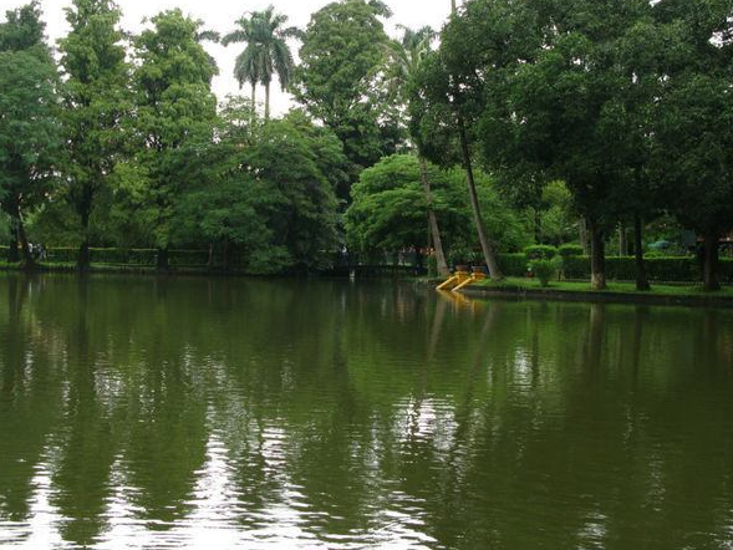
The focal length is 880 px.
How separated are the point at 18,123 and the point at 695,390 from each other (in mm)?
39051

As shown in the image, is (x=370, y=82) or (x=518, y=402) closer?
(x=518, y=402)

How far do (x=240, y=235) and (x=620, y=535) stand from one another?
131ft

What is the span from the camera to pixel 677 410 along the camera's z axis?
9.44 metres

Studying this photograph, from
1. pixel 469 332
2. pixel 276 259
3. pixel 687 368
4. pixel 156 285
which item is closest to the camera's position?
pixel 687 368

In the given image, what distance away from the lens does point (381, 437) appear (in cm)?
788

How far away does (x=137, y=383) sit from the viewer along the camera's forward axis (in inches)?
407

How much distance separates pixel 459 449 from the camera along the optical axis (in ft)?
24.6

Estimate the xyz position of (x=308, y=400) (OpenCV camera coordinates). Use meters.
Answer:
(-0.63, 1.34, 9.53)

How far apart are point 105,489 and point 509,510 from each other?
9.05ft

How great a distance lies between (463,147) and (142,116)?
68.7ft

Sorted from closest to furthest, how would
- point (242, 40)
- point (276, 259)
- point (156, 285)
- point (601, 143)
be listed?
point (601, 143) → point (156, 285) → point (276, 259) → point (242, 40)

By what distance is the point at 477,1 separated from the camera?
30.5 m

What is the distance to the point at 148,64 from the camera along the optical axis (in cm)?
4742

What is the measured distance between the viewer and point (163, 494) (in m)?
6.10

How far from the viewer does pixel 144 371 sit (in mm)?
11342

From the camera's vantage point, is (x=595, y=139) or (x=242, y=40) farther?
(x=242, y=40)

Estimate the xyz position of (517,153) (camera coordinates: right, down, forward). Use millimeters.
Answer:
(4837, -3901, 27992)

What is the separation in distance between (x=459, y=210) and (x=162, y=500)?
120 ft

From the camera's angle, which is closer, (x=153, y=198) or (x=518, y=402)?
(x=518, y=402)

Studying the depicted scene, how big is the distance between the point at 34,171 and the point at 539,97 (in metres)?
30.0

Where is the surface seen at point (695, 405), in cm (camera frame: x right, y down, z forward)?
(361, 142, 973)

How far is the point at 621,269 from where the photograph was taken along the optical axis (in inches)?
1496
